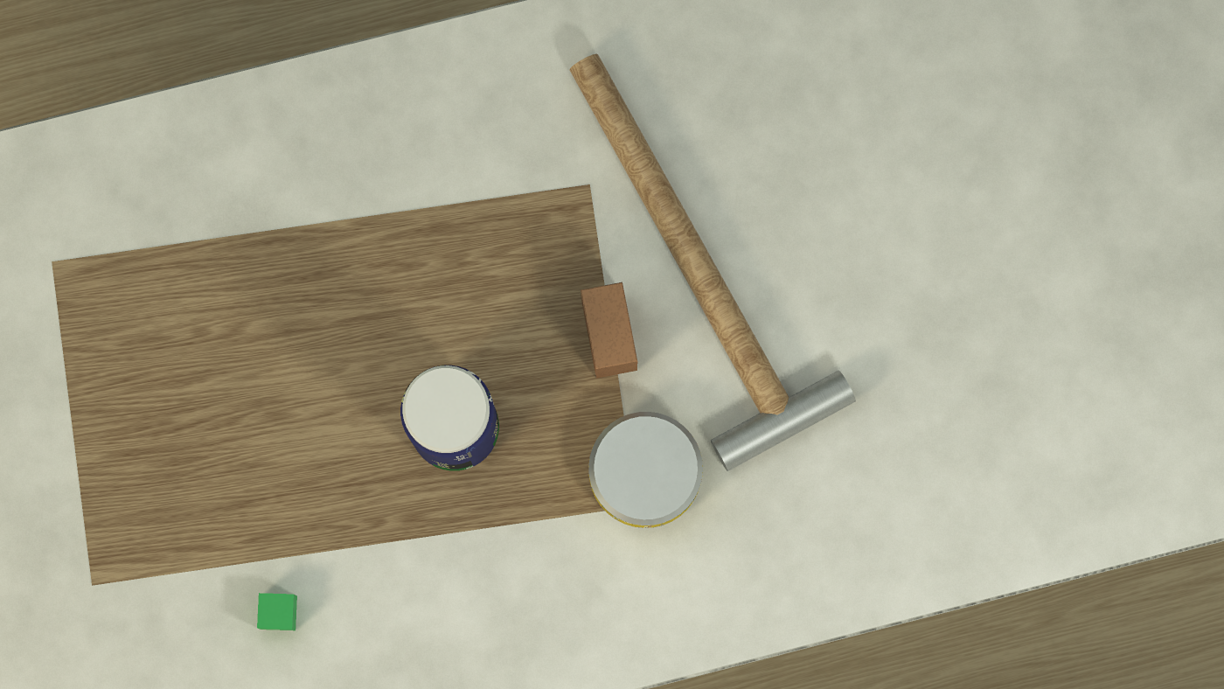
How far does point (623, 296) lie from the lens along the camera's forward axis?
2.345 m

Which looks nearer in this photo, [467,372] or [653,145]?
[467,372]

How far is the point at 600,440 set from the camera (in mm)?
2356

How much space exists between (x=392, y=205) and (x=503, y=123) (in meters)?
0.105

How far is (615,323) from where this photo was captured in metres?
2.342

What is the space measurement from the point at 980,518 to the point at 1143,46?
0.385 m

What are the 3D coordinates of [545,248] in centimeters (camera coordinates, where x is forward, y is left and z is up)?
(240.9, 5.1, 7.3)

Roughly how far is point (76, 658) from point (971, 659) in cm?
116.5

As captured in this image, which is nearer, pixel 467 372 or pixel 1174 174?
pixel 467 372

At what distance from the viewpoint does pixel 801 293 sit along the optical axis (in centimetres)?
240.5

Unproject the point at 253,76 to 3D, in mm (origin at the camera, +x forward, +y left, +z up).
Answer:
(2427, 275, 205)

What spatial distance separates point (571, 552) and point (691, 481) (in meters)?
0.109

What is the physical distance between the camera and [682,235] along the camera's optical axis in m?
2.385

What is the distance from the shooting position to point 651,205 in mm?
2391

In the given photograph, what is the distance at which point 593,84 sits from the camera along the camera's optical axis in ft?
7.874

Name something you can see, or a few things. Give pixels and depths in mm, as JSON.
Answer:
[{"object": "box", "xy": [608, 330], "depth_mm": 2341}, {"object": "jar", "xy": [449, 417], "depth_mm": 2259}]

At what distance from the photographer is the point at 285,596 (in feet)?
7.709
